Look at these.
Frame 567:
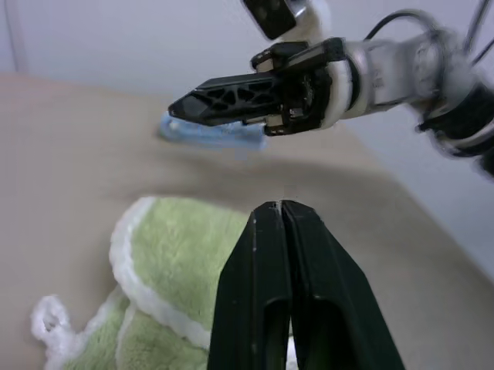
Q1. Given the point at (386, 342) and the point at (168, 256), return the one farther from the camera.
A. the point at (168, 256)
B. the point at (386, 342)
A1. A

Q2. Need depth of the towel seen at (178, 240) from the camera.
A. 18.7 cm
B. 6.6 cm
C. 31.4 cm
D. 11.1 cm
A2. A

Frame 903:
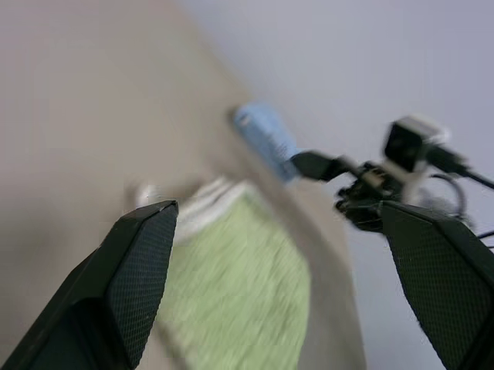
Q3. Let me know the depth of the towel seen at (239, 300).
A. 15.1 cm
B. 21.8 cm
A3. B

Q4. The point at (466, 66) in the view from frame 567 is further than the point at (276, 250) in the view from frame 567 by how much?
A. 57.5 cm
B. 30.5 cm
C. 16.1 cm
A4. C

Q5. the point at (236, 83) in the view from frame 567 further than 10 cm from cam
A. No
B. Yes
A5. B

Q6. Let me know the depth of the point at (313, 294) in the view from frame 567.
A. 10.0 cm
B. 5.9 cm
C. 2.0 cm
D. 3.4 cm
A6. B

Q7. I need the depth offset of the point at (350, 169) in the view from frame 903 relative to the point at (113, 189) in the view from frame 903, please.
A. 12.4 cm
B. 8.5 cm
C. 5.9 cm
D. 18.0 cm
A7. A

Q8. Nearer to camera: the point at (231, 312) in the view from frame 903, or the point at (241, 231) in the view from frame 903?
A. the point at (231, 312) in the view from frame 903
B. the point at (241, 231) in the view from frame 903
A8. A

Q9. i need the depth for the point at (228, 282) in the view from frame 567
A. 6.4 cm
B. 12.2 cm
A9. A

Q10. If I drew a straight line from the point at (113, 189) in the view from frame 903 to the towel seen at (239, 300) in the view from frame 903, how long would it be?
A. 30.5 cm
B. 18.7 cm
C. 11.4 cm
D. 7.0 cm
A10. C

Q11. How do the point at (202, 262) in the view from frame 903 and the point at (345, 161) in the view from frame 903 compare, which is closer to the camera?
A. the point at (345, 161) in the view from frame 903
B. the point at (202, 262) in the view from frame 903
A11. B

